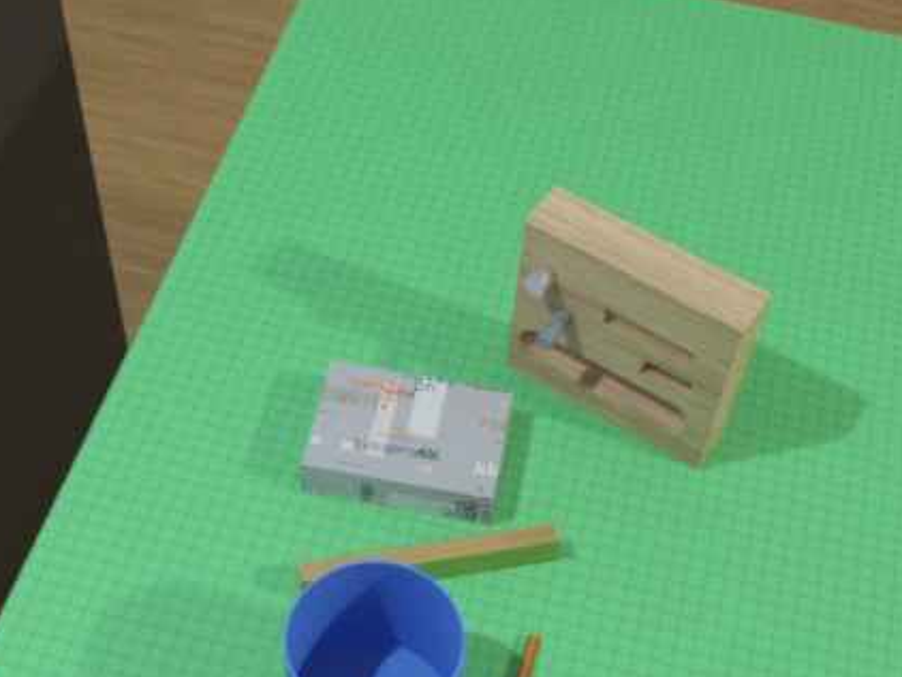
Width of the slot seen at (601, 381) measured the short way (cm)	2.7 cm
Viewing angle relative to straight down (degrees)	40°
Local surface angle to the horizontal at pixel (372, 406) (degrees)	0°
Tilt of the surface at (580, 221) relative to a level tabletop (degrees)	0°
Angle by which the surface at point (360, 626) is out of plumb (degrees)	1°
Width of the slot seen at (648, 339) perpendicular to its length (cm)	1.5 cm
